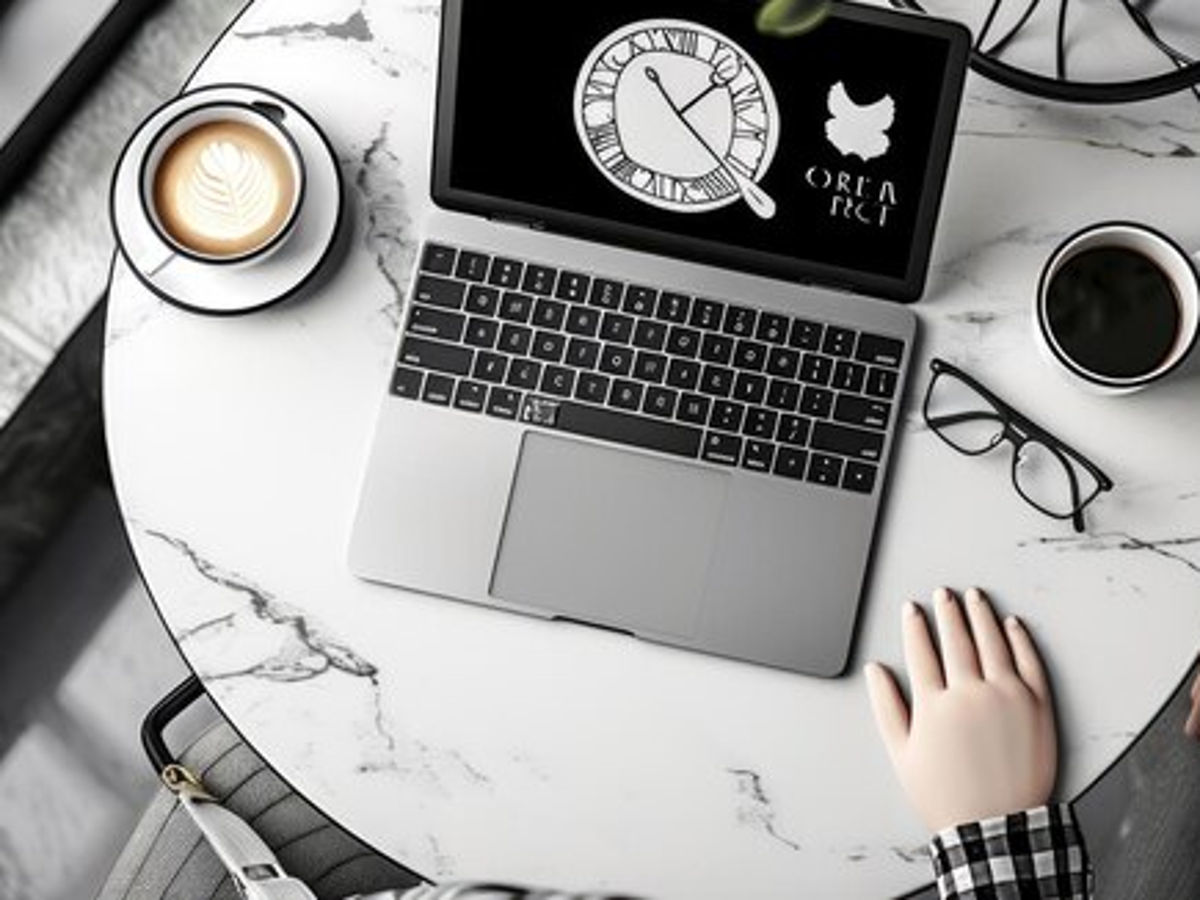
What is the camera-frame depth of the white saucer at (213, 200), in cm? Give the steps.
Opposite edges: (108, 200), (346, 200)
Physical size across the view ≈ 16.0 cm
Size in the image = 346 − 108 = 238 px
Focal length ≈ 1620 px
Distance from the camera = focal length × physical size ÷ size in the image = 1620 × 16.0 ÷ 238 = 108.9 cm
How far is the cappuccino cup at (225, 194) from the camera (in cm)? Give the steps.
Opposite edges: (147, 186), (304, 186)
Physical size across the view ≈ 10.5 cm
Size in the image = 304 − 147 = 157 px
Distance from the camera = focal length × physical size ÷ size in the image = 1620 × 10.5 ÷ 157 = 108.3 cm
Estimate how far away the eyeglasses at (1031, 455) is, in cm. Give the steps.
Opposite edges: (928, 363), (1112, 490)
Physical size across the view ≈ 15.1 cm
Size in the image = √((1112 − 928)² + (490 − 363)²) = 224 px
Distance from the camera = focal length × physical size ÷ size in the image = 1620 × 15.1 ÷ 224 = 109.2 cm
